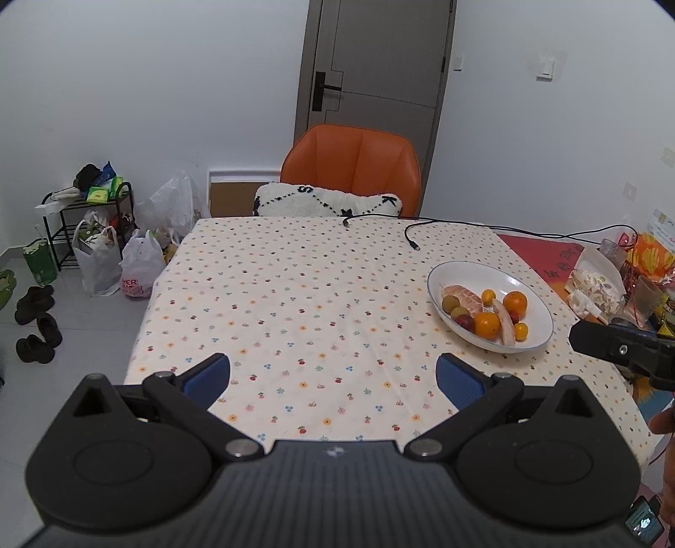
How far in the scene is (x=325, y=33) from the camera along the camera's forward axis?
1336 mm

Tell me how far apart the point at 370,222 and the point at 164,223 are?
1.306 meters

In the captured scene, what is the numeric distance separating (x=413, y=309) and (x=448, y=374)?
0.317 metres

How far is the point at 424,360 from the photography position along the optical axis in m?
0.358

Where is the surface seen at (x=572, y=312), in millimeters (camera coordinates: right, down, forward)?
(447, 58, 468)

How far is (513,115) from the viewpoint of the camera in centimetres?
112.7

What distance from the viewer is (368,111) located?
1.657 m

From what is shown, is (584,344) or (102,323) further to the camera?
(102,323)

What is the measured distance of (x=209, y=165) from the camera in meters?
1.653

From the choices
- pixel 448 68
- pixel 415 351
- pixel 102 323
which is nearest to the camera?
pixel 415 351

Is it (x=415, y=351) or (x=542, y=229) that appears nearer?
(x=415, y=351)

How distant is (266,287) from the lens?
44.1 centimetres

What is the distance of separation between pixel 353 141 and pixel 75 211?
5.730ft

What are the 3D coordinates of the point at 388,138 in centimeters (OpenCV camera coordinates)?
(18.8, -51.1, 102.0)

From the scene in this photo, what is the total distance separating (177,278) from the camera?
43.2 cm

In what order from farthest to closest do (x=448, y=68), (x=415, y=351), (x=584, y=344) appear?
1. (x=448, y=68)
2. (x=415, y=351)
3. (x=584, y=344)

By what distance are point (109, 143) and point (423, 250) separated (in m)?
1.888

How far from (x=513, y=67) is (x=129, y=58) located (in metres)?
2.024

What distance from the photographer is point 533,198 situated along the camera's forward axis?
1099 mm

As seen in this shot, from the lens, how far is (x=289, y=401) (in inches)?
11.52

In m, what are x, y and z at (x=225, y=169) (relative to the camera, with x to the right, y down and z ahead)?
(-0.647, -0.663, 1.688)

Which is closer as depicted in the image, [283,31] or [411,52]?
[283,31]

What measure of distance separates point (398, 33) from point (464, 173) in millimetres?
935
